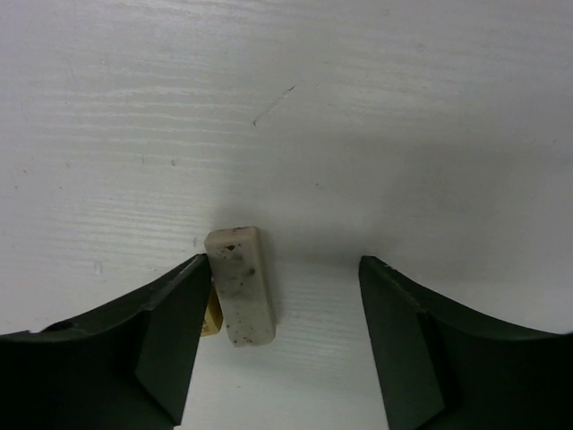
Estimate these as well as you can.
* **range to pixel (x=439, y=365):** 7.1 centimeters.
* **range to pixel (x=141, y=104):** 13.1 centimeters.
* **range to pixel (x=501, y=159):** 13.3 centimeters.
